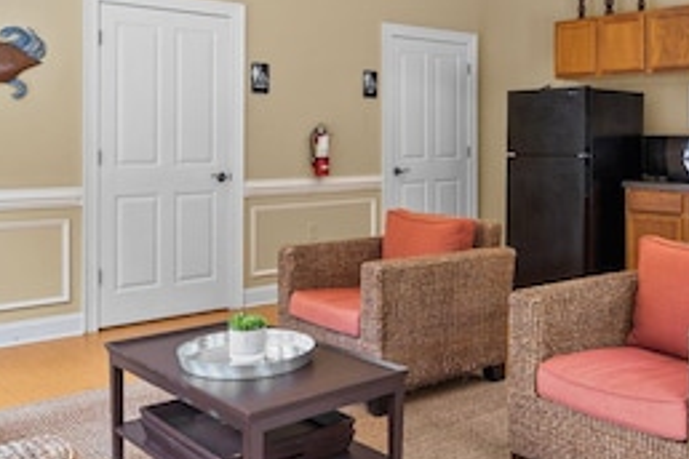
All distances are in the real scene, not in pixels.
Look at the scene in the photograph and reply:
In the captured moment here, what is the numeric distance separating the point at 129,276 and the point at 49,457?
396cm

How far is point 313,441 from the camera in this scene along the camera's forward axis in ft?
9.21

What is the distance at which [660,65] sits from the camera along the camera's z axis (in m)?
5.48

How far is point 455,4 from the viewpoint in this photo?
22.6 ft

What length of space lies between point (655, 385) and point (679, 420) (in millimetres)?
173

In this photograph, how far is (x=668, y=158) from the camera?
5.75 metres

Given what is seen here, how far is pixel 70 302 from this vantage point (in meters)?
5.26

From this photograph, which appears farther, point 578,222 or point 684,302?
point 578,222

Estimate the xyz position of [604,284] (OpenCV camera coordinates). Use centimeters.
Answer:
(97, 20, 304)

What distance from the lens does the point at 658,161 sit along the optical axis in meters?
5.83

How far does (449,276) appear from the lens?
12.4ft

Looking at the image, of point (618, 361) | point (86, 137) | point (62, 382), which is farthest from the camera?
point (86, 137)

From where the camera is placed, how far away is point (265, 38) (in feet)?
19.1

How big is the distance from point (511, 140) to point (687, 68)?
1.38 m

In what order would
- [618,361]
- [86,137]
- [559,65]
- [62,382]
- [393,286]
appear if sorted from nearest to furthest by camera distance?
1. [618,361]
2. [393,286]
3. [62,382]
4. [86,137]
5. [559,65]

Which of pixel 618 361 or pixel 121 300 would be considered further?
pixel 121 300

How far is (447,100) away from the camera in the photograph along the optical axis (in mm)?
6931

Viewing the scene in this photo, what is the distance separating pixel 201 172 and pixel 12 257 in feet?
4.14

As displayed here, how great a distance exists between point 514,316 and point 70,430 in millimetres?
1938

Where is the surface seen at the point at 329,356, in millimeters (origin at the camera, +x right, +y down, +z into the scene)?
(-39, 434, 3020)

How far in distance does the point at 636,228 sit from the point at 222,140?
2878mm

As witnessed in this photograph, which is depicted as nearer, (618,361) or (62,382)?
(618,361)

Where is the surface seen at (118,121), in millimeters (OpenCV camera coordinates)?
(-1389, -697, 5286)
